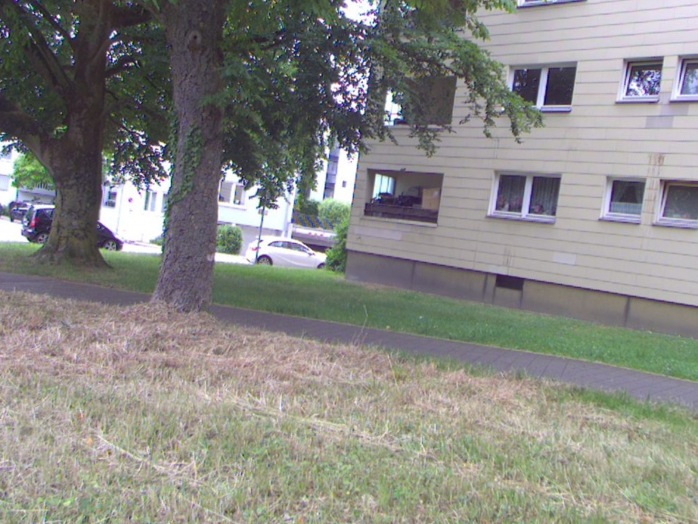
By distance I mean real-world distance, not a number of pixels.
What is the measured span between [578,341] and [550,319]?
3338mm

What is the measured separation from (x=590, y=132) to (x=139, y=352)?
13917mm

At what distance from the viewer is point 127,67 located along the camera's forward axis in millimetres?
18676

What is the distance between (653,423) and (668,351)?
24.1ft

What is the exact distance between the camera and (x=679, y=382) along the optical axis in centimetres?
940

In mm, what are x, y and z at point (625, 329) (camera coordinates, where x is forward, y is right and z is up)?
(15417, 5755, -1337)

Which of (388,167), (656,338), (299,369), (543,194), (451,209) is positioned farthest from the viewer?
(388,167)

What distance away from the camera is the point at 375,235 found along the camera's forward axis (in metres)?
21.9

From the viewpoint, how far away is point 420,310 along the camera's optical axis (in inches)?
603

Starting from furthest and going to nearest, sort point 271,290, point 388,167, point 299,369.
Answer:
1. point 388,167
2. point 271,290
3. point 299,369

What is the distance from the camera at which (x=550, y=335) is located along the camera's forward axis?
44.0 ft

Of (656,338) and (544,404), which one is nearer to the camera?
(544,404)

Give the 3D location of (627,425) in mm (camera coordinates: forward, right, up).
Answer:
(5838, 2191, -1238)

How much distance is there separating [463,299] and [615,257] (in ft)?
14.0

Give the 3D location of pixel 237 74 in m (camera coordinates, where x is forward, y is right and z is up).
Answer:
(7.52, -1.12, 1.80)

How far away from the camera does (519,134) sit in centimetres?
1535

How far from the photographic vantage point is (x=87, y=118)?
15.7 metres

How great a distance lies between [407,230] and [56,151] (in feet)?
31.7

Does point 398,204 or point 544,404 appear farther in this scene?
point 398,204

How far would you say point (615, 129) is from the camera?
56.4 ft

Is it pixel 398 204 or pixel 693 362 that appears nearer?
pixel 693 362

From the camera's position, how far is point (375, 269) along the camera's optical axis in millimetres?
21876

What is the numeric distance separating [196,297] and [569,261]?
1193 centimetres
